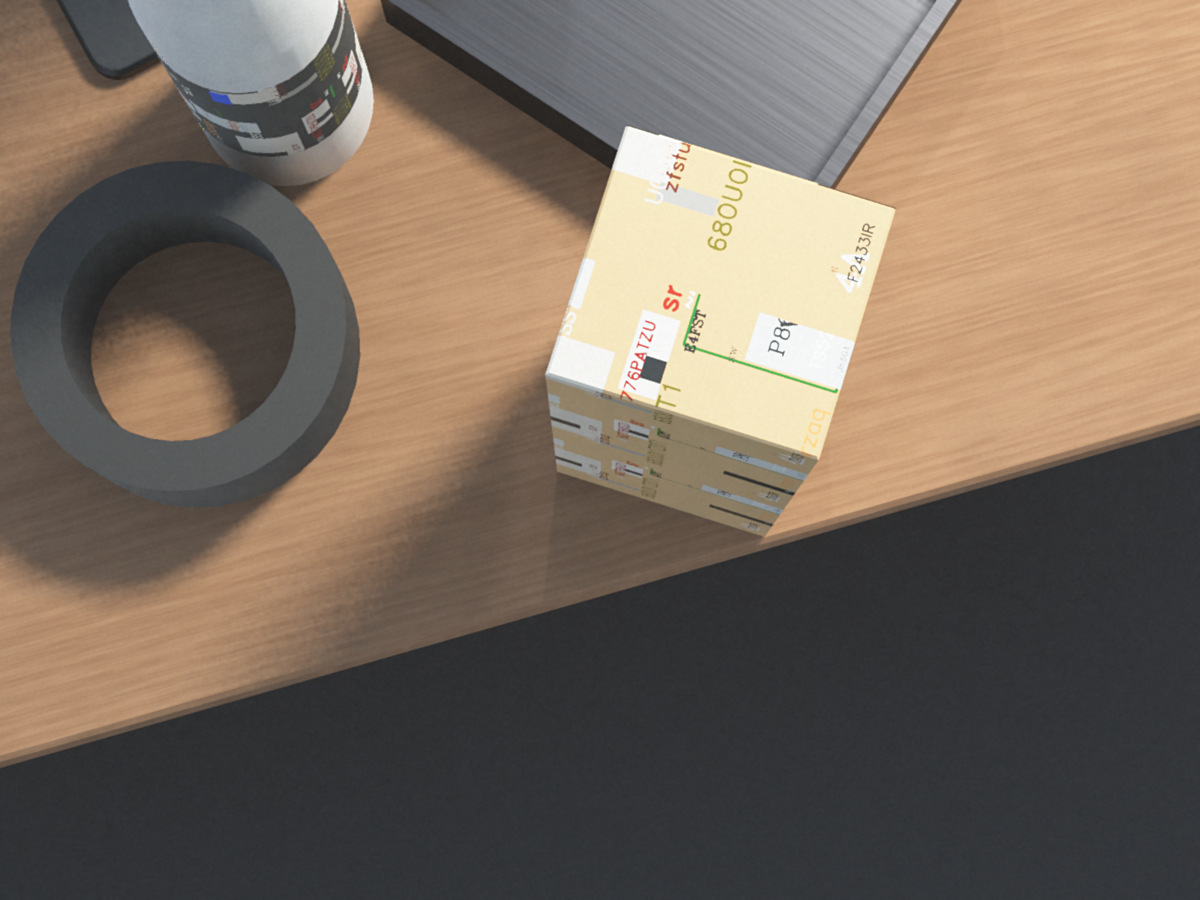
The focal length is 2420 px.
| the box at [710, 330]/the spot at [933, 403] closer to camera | the box at [710, 330] |
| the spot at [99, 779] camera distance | 5.4 ft |
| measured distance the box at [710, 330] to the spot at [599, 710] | 3.4 ft |
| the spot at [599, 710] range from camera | 5.4 ft |
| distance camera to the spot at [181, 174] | 2.6 ft |
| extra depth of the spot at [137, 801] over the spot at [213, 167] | 2.8 ft |
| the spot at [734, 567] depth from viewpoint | 5.4 ft |
